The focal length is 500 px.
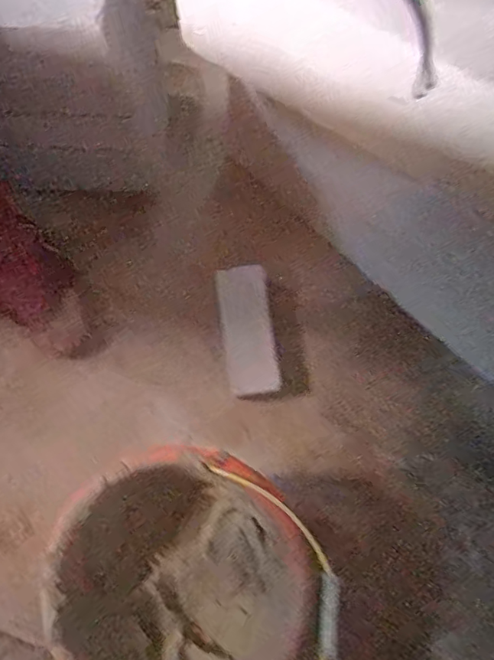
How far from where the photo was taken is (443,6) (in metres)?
0.481

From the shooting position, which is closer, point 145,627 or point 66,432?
point 145,627

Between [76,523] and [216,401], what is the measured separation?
0.949 feet

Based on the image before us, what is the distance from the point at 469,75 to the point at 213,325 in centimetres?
51.5

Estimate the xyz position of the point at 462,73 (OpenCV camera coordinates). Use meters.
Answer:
(0.185, -0.221, 0.434)

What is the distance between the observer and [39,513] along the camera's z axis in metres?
0.760

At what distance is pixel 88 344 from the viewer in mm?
836

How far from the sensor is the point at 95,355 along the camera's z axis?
32.86 inches

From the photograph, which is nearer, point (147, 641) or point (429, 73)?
point (429, 73)

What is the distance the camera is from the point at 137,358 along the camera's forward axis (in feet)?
2.735

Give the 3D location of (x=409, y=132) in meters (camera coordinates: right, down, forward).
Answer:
(0.153, -0.185, 0.474)

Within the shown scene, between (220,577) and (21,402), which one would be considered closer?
(220,577)

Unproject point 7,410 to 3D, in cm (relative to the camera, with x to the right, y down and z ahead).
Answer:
(-38.5, 12.8, 81.0)

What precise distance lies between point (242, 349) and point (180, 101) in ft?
1.361

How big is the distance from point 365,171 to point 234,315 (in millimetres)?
322

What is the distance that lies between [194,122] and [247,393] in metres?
0.447

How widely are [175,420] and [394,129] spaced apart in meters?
0.531

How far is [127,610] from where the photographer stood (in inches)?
24.44

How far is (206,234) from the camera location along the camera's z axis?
885 mm

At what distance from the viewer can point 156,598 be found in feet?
2.110

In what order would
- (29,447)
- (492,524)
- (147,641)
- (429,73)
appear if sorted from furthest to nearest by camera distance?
(29,447) → (492,524) → (147,641) → (429,73)

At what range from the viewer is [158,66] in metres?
0.813

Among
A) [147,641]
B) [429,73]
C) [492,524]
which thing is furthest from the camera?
[492,524]
